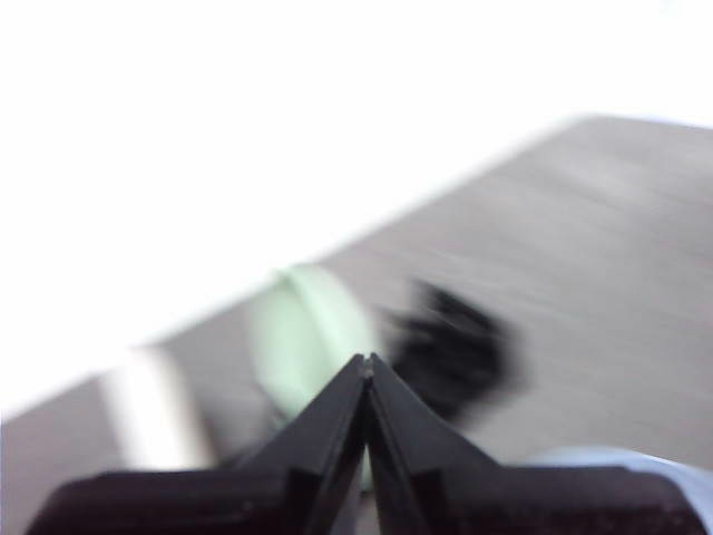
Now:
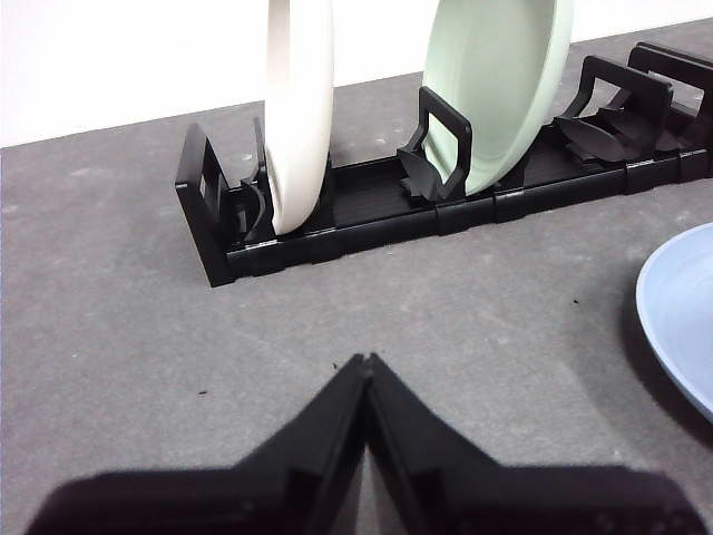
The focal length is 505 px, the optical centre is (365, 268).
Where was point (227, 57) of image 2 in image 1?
[61, 339]
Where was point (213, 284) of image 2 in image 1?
out of view
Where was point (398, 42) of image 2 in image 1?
[223, 272]
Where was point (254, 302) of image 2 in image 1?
out of view
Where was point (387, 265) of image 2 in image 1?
out of view
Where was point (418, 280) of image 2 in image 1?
out of view
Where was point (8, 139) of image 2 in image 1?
out of view
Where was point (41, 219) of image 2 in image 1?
out of view
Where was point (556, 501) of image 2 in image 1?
on the gripper
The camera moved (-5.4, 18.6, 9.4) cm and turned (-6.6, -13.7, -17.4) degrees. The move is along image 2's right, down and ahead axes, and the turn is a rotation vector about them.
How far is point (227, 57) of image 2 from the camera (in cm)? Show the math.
In image 1: (61, 339)
Lens distortion: small
Without the rotation = (61, 339) rotated by (6.6, 13.7, 17.4) degrees = (208, 210)
Disparity in y = 210 − 57 = 153 px
Pixels from centre = 210 − 268 = -58 px
Depth = (focal length × move down − pixels from centre × move ahead) ÷ disparity = (505 × 18.6 − (-58) × 9.4) ÷ 153 = (9393 − (-545.2)) ÷ 153 = 9938.2 ÷ 153 = 65.0 cm
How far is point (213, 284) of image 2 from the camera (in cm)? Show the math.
In image 1: out of view, so can't triangulate
Depth ≈ 35.4 cm
